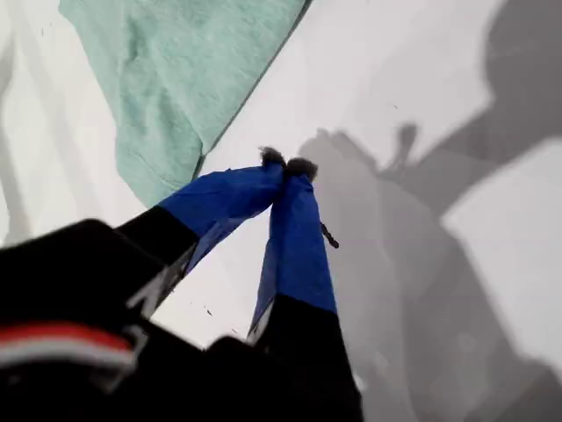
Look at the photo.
Question: What distance is there between the point at <302, 106> and the point at <487, 261>?
A) 19.8 cm
B) 43.3 cm
C) 9.1 cm
D) 94.5 cm
Answer: C) 9.1 cm

Question: Which is nearer to the camera, would you say: the point at <487, 261> or the point at <407, 337>?
A) the point at <407, 337>
B) the point at <487, 261>
Answer: B) the point at <487, 261>

Question: What distance separates the point at <280, 85> from the camera?
A) 17.9 cm
B) 50.2 cm
C) 10.7 cm
D) 30.0 cm
Answer: A) 17.9 cm

